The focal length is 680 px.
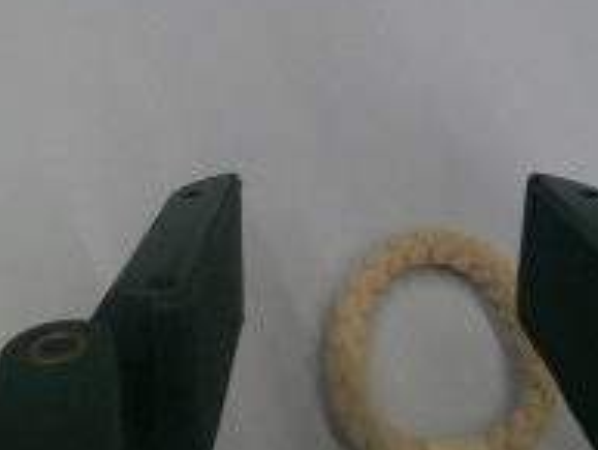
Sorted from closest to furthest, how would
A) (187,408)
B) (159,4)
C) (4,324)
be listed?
(187,408)
(4,324)
(159,4)

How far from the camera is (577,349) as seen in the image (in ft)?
0.278

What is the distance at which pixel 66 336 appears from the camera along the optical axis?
0.069 meters

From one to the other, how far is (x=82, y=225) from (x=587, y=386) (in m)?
0.114

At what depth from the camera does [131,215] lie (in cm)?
15.8

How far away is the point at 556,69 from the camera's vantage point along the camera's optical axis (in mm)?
187

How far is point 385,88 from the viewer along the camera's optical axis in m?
0.178

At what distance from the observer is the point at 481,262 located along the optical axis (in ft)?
0.521

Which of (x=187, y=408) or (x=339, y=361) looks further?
(x=339, y=361)

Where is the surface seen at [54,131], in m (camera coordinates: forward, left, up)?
(0.162, 0.058, 0.022)

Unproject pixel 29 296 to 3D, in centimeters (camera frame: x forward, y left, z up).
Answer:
(15.0, 5.8, -1.5)

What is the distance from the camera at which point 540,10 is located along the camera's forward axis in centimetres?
19.3

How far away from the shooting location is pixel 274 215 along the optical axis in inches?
6.41

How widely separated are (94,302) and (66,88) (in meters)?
0.054

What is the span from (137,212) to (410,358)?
0.235ft

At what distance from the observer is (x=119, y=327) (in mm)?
71

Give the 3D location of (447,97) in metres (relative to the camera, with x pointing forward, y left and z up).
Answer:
(0.179, -0.040, 0.034)

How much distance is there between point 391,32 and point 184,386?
0.137 metres

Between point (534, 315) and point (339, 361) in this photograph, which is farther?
point (339, 361)

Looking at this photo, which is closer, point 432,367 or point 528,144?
point 432,367

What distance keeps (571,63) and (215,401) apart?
0.507ft

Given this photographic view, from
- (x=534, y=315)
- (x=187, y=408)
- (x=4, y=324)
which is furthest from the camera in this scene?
(x=4, y=324)

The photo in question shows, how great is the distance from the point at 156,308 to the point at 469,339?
0.352 feet
